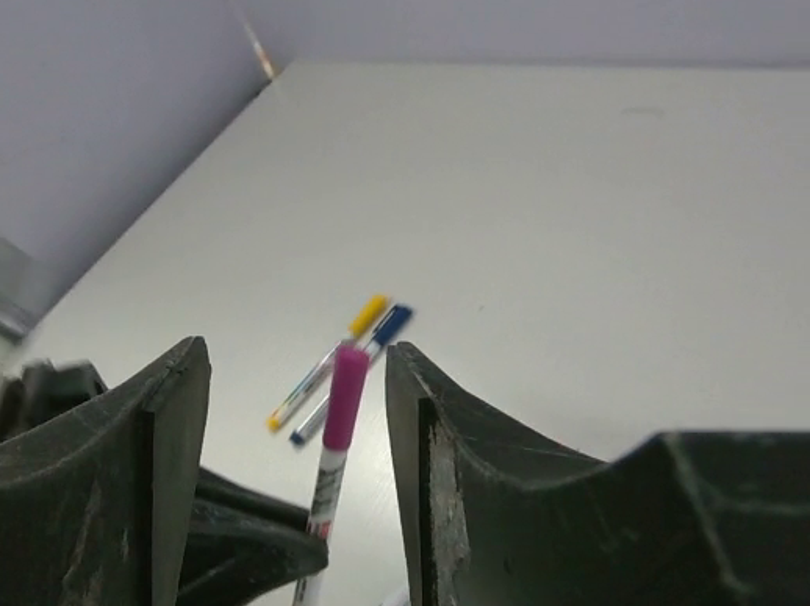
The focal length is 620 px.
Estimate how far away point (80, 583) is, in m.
0.071
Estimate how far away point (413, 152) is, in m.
0.643
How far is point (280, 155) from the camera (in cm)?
73.8
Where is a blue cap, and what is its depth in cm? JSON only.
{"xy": [394, 320], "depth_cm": 49.5}
